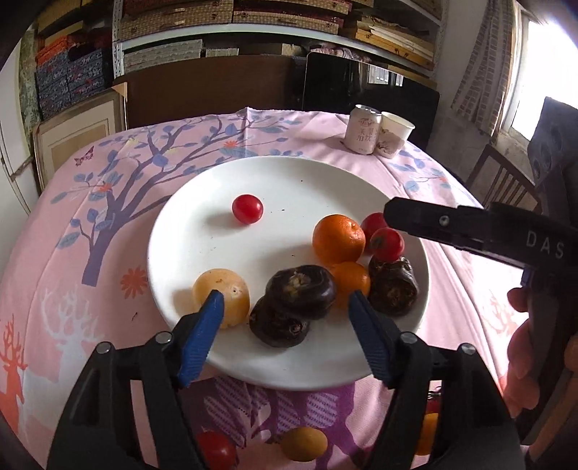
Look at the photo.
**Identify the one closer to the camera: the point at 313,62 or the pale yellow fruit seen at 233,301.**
pale yellow fruit seen at 233,301

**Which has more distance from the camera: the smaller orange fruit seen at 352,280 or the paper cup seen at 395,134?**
paper cup

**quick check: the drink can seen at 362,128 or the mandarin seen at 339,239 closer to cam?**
mandarin

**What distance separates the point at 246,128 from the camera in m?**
0.396

